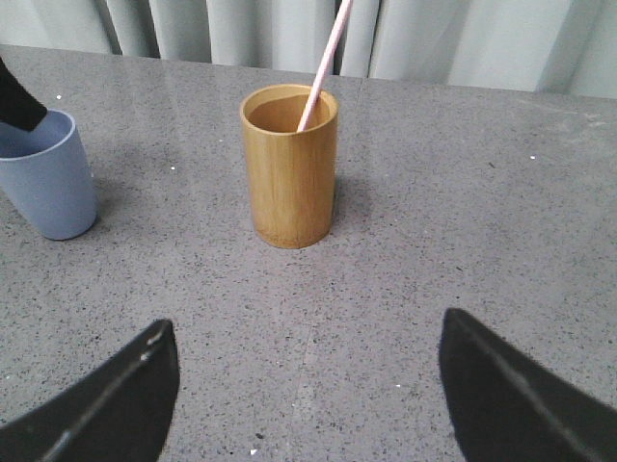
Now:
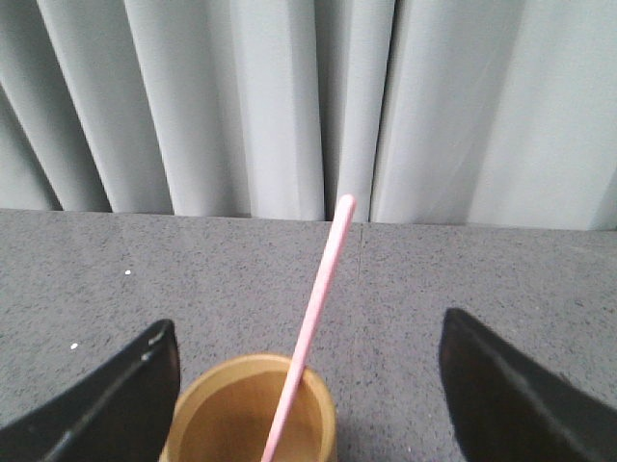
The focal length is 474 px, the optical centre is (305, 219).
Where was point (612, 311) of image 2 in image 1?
[535, 135]
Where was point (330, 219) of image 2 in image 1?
[337, 73]
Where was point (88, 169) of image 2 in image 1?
[144, 22]
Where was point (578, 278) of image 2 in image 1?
[517, 117]
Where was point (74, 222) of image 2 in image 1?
[130, 65]
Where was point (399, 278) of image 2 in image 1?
[386, 110]
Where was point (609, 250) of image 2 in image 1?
[546, 103]
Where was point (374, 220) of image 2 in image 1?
[371, 77]
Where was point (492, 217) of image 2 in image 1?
[463, 82]
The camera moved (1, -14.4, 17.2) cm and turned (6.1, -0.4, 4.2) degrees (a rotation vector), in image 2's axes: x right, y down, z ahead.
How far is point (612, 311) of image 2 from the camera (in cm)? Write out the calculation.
Match in image 1: (535, 135)
Lens distortion: small
With the camera's turn undone = (535, 135) rotated by (-6.1, 0.4, -4.2) degrees = (531, 170)
Parallax in y = 170 - 311 = -141 px
Pixels from centre = 170 - 219 = -49 px
Depth = (focal length · move down - pixels from centre · move ahead) / parallax = (474 · (-14.4) - (-49) · 17.2) / (-141) = (-6825.6 - (-842.8)) / (-141) = -5982.8 / (-141) = 42.4 cm
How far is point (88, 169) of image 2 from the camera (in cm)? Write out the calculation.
Match in image 1: (144, 22)
Lens distortion: small
With the camera's turn undone = (144, 22) rotated by (-6.1, 0.4, -4.2) degrees = (142, 91)
Parallax in y = 91 - 169 = -78 px
Pixels from centre = 91 - 219 = -128 px
Depth = (focal length · move down - pixels from centre · move ahead) / parallax = (474 · (-14.4) - (-128) · 17.2) / (-78) = (-6825.6 - (-2201.6)) / (-78) = -4624 / (-78) = 59.3 cm
